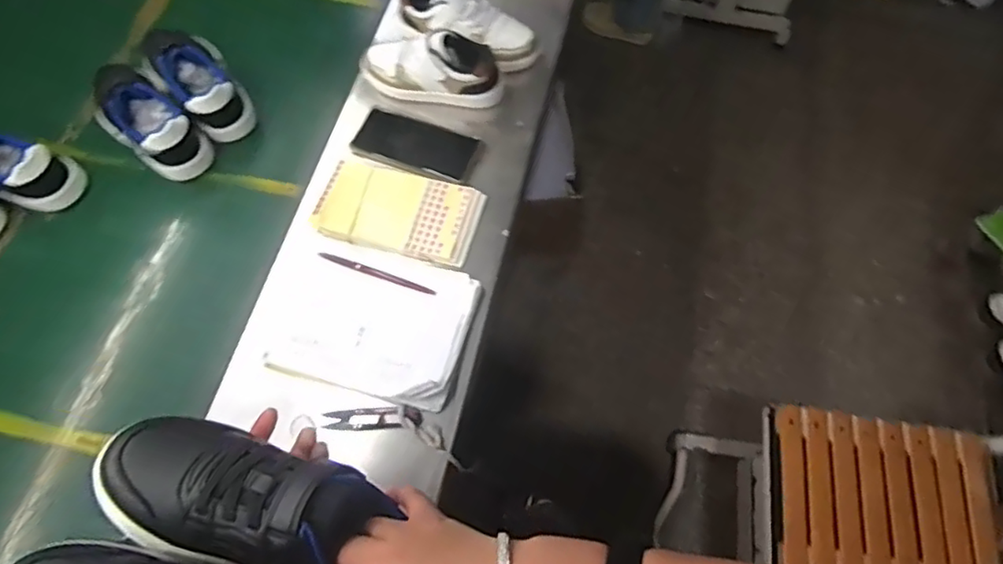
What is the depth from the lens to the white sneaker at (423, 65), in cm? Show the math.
Opposite edges: (359, 65), (504, 84)
True size across the line of sight ≈ 19.3 cm
Size in pixels = √((504 − 359)² + (84 − 65)²) = 146 px
Focal length ≈ 600 px
Distance from the camera = focal length × true size ÷ size in pixels = 600 × 19.3 ÷ 146 = 79.3 cm
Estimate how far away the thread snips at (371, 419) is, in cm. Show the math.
Opposite edges: (321, 423), (422, 416)
True size across the line of sight ≈ 10.8 cm
Size in pixels = √((422 − 321)² + (423 − 416)²) = 101 px
Distance from the camera = focal length × true size ÷ size in pixels = 600 × 10.8 ÷ 101 = 64.2 cm
